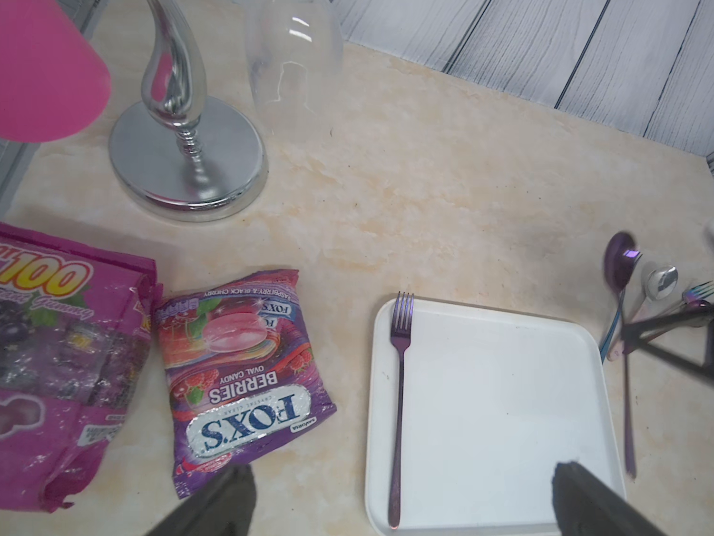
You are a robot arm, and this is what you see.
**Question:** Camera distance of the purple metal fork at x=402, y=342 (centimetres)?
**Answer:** 33.5 cm, roughly.

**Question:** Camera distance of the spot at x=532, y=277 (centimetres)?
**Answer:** 41.5 cm, roughly.

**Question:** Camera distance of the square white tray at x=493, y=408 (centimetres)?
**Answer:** 33.2 cm, roughly.

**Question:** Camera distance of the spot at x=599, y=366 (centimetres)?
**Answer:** 37.1 cm, roughly.

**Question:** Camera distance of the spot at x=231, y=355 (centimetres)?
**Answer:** 28.7 cm, roughly.

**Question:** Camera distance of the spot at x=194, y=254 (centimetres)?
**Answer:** 34.6 cm, roughly.

